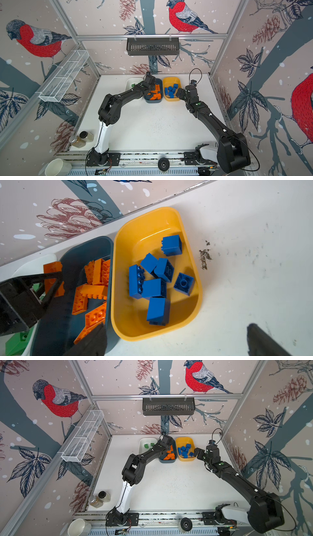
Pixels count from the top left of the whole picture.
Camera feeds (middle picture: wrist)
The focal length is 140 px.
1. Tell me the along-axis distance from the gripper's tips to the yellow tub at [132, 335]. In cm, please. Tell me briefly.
8 cm ahead.
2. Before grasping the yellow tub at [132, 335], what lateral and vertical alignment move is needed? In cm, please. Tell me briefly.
Shift it 7 cm left and 13 cm down.
